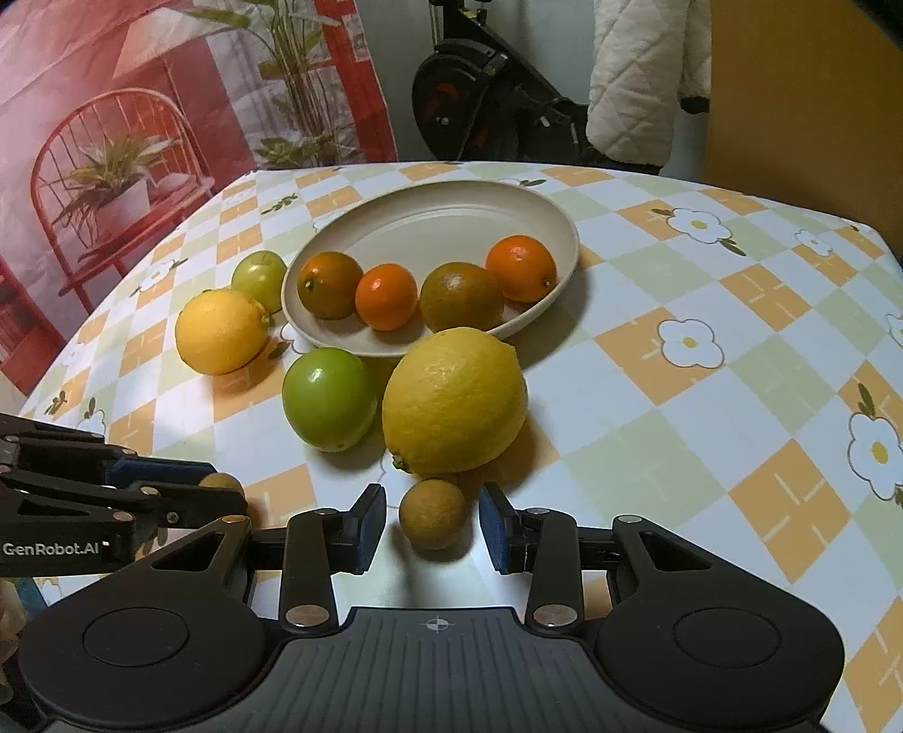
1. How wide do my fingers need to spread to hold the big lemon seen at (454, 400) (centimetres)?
approximately 6.0 centimetres
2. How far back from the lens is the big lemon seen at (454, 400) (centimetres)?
approximately 15.4 centimetres
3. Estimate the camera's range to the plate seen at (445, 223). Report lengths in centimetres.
approximately 31.2 centimetres
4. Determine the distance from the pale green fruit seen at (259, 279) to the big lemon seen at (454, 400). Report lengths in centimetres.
approximately 19.0 centimetres
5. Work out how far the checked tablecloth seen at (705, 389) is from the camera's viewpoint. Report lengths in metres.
approximately 0.186 metres
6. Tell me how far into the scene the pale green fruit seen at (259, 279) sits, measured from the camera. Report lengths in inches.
approximately 10.5 inches
